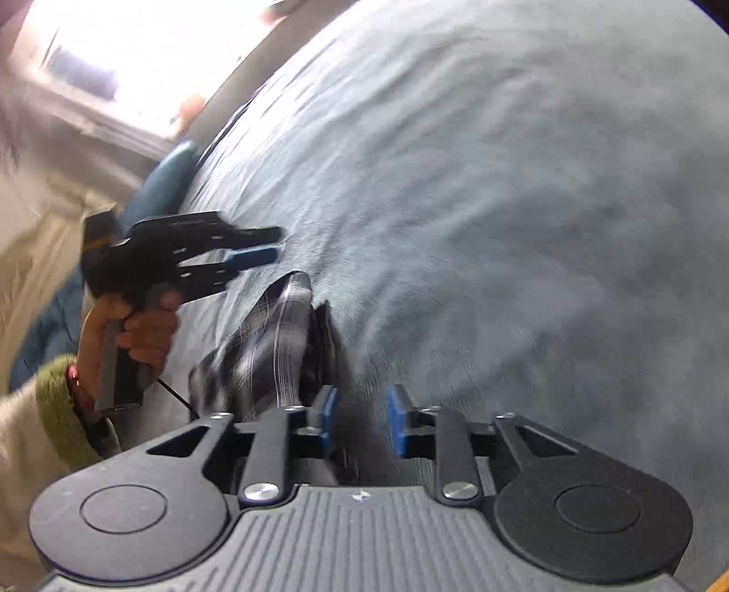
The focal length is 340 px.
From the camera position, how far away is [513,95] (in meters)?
0.256

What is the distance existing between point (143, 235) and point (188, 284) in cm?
6.1

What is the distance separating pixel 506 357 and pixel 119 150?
7.462 feet

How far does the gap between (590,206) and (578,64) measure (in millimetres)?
187

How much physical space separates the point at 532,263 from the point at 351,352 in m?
0.155

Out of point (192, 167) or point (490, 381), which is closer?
point (490, 381)

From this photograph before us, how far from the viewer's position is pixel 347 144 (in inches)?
16.50

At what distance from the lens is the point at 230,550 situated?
0.042 metres

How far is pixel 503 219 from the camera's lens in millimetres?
221

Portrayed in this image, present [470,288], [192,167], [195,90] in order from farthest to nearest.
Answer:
[195,90] > [192,167] > [470,288]

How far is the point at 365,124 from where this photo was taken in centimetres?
41.2

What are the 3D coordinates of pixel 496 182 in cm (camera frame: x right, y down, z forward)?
(10.1, -10.3, 23.7)

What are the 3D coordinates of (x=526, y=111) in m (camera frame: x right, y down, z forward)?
(0.142, -0.182, 0.239)

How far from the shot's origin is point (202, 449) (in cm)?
6.9

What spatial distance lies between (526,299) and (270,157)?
23.56 inches

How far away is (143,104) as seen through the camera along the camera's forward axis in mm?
1657

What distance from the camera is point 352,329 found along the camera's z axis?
11.17 inches

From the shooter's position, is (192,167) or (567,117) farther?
(192,167)

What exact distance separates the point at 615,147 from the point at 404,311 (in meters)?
0.206

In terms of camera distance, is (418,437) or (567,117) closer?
(418,437)

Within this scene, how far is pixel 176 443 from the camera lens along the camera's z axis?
0.071 meters

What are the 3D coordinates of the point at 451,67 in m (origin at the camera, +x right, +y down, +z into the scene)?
(0.107, -0.314, 0.338)

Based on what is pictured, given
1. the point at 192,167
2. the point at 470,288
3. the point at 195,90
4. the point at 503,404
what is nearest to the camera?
the point at 503,404
